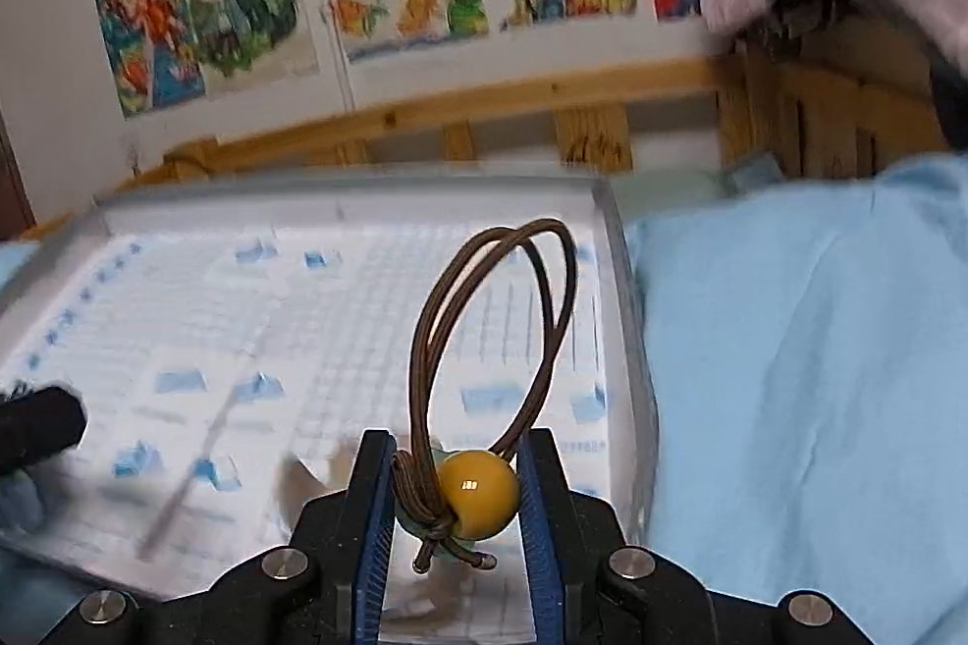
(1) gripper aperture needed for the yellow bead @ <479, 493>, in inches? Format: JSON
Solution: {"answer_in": 0.5}
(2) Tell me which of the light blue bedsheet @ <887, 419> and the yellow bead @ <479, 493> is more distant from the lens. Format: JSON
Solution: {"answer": "light blue bedsheet"}
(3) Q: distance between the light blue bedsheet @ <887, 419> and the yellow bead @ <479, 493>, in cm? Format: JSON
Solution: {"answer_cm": 14.1}
